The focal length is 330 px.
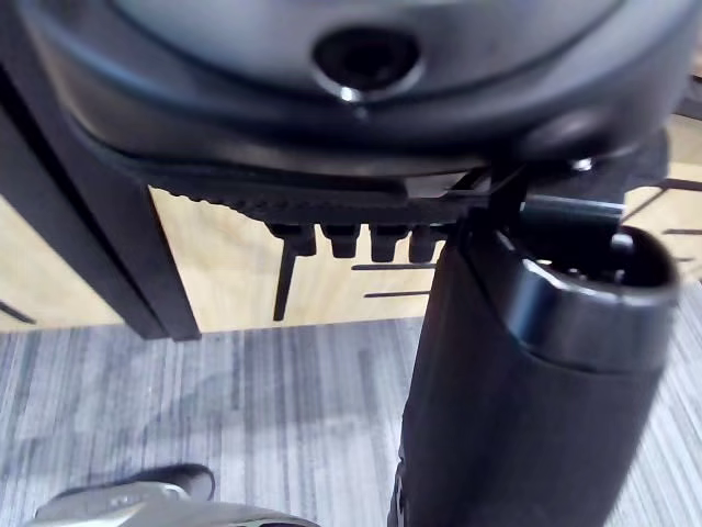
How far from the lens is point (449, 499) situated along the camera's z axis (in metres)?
0.066

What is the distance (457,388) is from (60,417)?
73.0 cm

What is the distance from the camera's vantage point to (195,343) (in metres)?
0.617

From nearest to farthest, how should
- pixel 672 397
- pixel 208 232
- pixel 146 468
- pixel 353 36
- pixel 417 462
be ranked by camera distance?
pixel 353 36
pixel 417 462
pixel 208 232
pixel 146 468
pixel 672 397

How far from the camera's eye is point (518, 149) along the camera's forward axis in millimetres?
49

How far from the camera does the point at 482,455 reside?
0.058 m

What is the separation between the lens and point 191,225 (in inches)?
11.92

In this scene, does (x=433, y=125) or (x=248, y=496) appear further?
(x=248, y=496)

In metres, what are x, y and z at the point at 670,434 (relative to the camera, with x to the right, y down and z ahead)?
(0.773, 0.385, 0.816)

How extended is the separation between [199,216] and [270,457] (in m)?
0.466

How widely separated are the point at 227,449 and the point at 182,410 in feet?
0.346

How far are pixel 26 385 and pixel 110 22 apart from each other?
0.755m

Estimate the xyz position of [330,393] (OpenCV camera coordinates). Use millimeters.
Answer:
(-69, 220, 644)

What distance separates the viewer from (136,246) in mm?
318

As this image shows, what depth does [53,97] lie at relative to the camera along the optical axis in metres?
0.161

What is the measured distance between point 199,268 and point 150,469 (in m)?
0.378

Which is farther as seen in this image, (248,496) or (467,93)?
(248,496)

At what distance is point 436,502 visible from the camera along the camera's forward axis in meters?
0.070

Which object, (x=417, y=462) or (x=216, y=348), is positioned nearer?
(x=417, y=462)

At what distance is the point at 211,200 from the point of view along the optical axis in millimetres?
66

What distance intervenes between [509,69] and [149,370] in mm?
702

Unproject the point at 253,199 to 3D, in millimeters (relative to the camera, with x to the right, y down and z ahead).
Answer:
(-22, -16, 64)

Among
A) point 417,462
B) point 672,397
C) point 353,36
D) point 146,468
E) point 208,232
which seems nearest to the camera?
point 353,36
